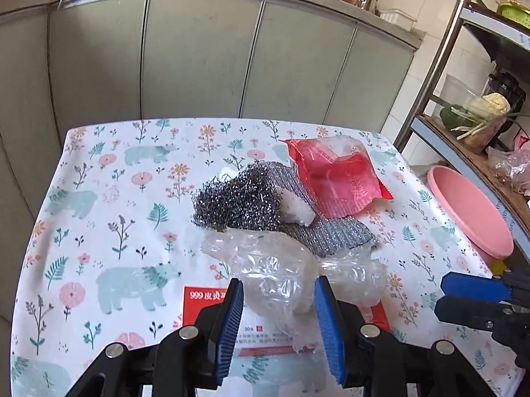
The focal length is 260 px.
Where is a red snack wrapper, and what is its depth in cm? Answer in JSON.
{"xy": [335, 169], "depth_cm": 26.5}
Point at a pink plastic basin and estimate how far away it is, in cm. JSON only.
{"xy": [466, 204], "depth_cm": 45.0}
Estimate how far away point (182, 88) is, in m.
0.783
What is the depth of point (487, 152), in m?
0.485
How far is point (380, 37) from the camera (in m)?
0.820
